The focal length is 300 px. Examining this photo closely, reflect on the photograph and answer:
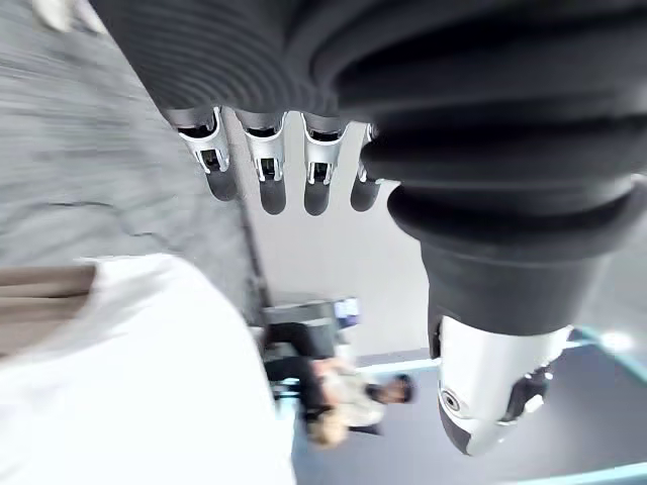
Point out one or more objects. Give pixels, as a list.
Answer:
- seated person (344, 394)

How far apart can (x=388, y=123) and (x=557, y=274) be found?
53 millimetres

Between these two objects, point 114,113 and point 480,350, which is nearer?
point 480,350

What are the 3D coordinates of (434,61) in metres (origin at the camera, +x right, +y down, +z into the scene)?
(0.017, -0.032, 0.051)

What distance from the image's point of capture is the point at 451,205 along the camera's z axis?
0.07 meters

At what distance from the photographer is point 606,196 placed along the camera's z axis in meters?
0.06

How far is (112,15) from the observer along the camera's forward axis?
65mm

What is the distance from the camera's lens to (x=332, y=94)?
7.3 cm

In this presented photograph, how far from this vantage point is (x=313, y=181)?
173 mm

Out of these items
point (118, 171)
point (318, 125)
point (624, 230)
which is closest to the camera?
point (624, 230)

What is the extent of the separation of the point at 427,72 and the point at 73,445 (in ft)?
0.92

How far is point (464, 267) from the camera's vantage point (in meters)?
0.08

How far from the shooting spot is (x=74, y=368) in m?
0.23

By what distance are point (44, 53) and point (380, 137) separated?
1.22 metres

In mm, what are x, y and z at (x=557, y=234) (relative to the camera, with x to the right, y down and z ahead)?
(48, -4, 65)

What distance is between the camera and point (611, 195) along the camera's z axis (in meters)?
0.06

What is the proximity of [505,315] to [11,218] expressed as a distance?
3.232 feet

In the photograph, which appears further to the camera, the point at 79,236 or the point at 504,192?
the point at 79,236
